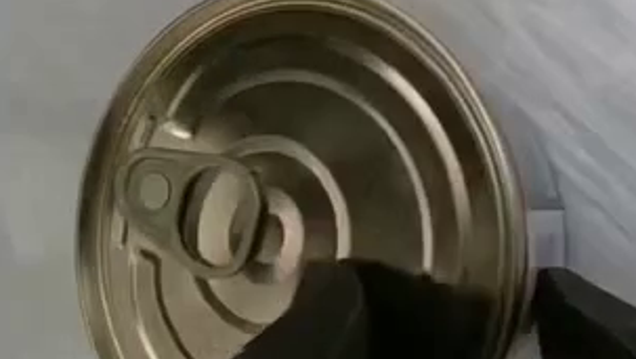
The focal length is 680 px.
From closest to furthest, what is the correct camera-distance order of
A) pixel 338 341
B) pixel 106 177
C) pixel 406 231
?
pixel 338 341 → pixel 406 231 → pixel 106 177

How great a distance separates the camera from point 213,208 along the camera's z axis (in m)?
0.11

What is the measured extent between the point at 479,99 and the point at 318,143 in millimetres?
26

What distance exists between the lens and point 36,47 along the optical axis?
0.21 meters

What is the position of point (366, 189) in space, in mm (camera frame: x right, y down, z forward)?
(8, 2, 105)

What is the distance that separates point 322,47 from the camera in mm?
108

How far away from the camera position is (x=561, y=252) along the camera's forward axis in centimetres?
12.2

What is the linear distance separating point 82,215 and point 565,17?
97 mm

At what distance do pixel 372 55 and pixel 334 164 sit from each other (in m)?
0.02

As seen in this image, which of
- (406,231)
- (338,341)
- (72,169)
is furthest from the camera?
(72,169)

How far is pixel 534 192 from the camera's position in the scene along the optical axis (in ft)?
0.41

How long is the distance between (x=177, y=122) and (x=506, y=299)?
0.06 metres

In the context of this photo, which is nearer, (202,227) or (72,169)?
(202,227)

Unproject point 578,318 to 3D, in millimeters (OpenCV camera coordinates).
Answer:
(33, 18, 84)

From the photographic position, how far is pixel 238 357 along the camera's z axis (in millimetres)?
74

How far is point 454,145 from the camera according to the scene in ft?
0.32

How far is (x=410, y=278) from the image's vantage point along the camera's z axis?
10.1 cm

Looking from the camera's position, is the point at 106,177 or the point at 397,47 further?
the point at 106,177

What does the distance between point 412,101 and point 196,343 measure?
0.177 feet

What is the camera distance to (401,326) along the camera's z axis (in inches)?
3.98

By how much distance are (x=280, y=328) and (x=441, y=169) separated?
0.113 ft

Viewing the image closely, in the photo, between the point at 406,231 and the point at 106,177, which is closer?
the point at 406,231

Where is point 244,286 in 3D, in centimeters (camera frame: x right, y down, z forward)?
(-1.2, 1.7, 11.2)
